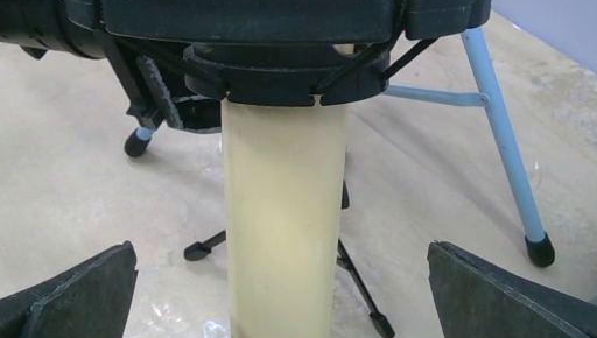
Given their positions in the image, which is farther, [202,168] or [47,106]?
[47,106]

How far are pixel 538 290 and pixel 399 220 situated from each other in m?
0.34

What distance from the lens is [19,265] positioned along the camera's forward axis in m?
0.42

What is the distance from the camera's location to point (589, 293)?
40.4 cm

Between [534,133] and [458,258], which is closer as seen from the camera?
[458,258]

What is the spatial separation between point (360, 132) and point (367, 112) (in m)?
0.03

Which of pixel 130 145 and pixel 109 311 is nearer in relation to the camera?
pixel 109 311

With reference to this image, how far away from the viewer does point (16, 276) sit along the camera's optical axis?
411 mm

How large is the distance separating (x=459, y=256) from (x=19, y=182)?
0.44 metres

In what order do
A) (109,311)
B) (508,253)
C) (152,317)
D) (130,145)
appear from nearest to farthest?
(109,311)
(152,317)
(508,253)
(130,145)

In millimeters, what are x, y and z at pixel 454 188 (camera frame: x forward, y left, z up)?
(453, -137, -16)

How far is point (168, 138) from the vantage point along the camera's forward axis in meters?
0.48

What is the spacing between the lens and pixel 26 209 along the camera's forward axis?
17.43 inches

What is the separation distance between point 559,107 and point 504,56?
8.0 cm

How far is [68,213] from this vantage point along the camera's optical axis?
0.44 metres

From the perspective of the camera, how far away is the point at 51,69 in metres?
0.53

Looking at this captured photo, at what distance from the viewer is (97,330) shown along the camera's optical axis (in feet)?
0.38

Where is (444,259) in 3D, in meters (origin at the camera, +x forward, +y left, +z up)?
(0.132, -0.037, -0.023)

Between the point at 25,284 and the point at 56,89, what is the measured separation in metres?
0.21

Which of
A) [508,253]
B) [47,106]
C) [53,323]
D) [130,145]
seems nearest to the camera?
[53,323]

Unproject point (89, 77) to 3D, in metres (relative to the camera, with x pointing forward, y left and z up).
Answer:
(0.523, 0.221, 0.097)

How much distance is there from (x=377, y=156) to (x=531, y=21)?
25.0 cm

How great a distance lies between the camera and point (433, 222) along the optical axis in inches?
17.18
